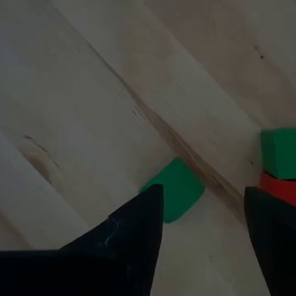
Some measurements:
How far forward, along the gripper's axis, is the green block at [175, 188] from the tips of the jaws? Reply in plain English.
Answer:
Projected onto the approach axis, the distance from the fingertips to the green block at [175, 188] comes to 6.0 centimeters.
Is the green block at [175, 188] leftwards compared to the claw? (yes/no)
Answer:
Yes
